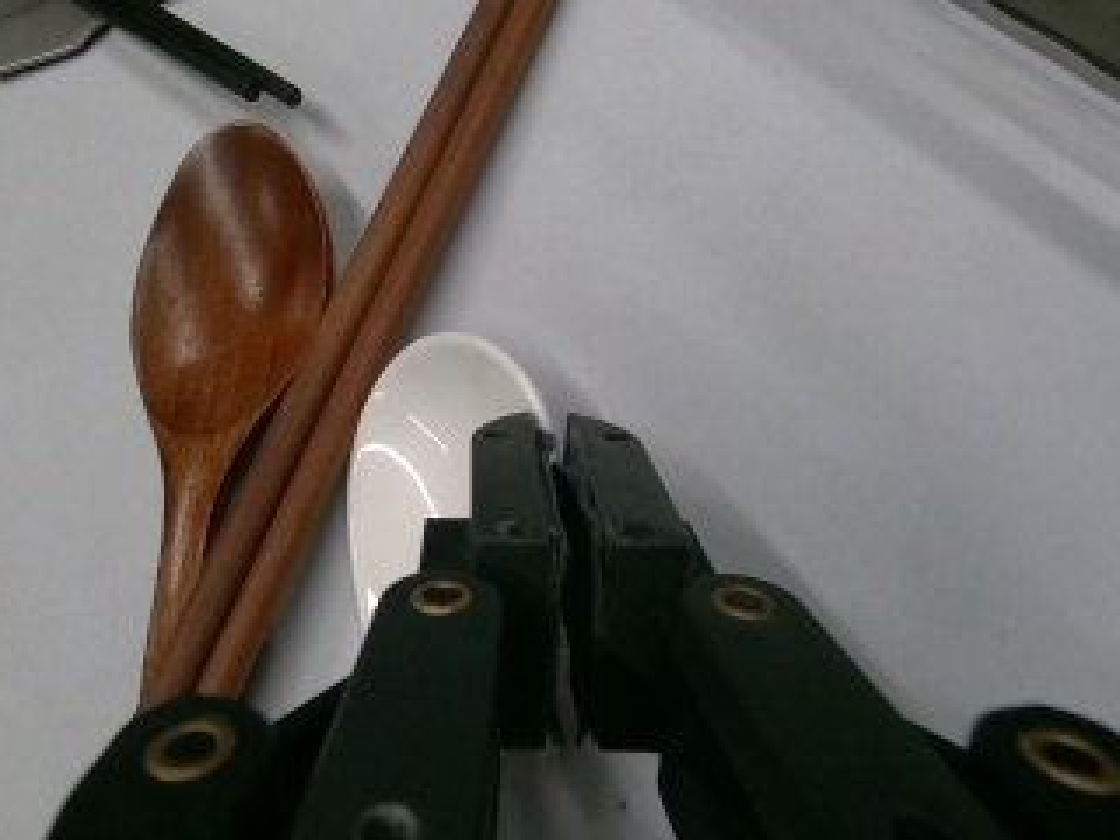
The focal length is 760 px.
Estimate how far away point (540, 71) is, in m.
0.165
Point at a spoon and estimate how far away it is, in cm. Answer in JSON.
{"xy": [449, 386], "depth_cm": 11.7}
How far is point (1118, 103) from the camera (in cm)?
13.2
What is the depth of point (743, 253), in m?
0.136
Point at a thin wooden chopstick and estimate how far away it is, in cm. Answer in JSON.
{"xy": [320, 463], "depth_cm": 11.4}
